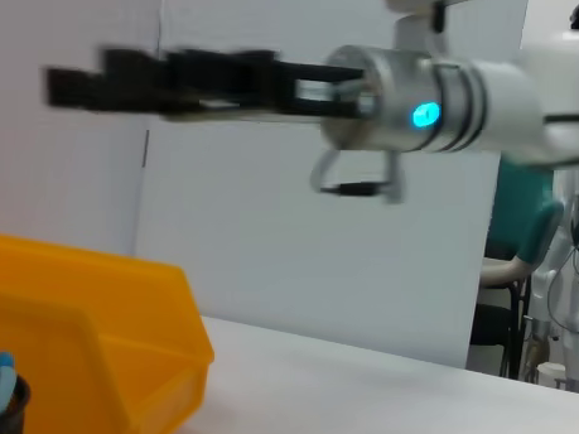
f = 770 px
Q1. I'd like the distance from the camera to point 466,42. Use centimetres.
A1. It's 80.4 centimetres away.

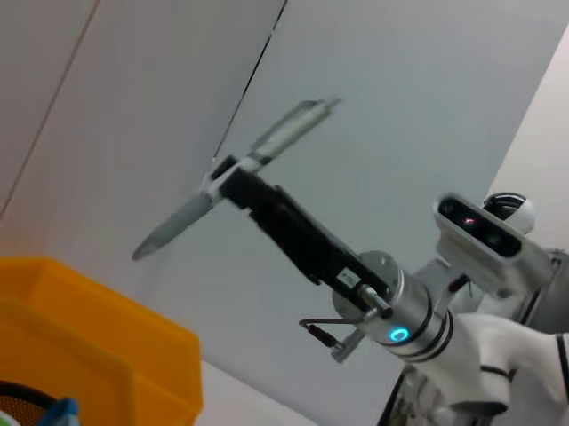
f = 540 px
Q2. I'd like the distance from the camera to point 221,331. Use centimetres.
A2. It's 85.0 centimetres away.

